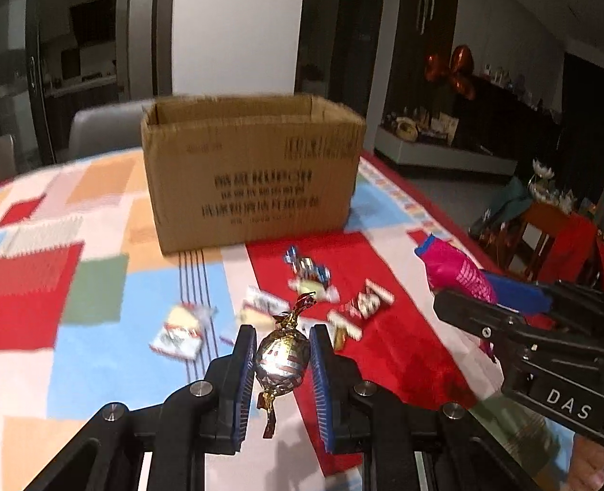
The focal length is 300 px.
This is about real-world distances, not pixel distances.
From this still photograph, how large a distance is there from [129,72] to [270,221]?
59.35 inches

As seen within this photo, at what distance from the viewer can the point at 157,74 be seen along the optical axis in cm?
106.3

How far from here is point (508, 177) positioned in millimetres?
2932

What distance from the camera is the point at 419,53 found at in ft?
6.742

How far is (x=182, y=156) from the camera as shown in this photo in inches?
9.84

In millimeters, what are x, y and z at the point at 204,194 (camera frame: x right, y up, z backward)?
(-98, 52, -284)

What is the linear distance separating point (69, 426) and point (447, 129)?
2.943 m

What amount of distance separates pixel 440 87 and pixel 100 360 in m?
2.967

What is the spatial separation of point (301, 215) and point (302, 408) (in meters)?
0.218

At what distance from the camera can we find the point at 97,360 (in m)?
0.198

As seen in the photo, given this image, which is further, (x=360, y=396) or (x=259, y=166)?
(x=259, y=166)

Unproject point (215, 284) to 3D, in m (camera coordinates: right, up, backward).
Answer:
(-0.089, -0.040, -0.292)

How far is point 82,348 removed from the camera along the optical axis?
203 mm

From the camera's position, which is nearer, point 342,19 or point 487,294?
point 487,294

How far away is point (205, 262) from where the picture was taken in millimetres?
316

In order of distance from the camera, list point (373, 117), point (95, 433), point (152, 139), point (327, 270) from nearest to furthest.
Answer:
point (95, 433) → point (152, 139) → point (327, 270) → point (373, 117)

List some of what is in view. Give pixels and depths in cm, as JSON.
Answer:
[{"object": "open cardboard box", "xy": [251, 173], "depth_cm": 28.8}, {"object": "round foil-wrapped candy", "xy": [280, 359], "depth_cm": 10.3}]

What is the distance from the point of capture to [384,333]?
26.7 centimetres
